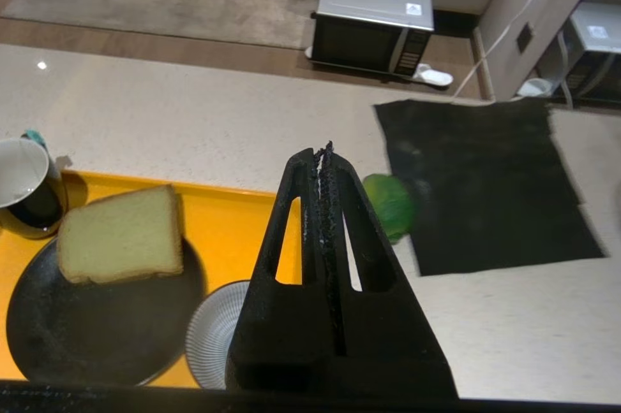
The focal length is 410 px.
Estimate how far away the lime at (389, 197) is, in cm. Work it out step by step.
True size ~ 7.8 cm
Edge pixels: (379, 173), (405, 234)
Size in pixels = sqrt((405 - 379)**2 + (234 - 173)**2) = 66 px
Depth = focal length * true size / size in pixels = 410 * 7.8 / 66 = 48.5 cm
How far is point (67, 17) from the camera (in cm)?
201.9
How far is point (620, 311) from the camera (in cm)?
47.5
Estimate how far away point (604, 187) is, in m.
0.572
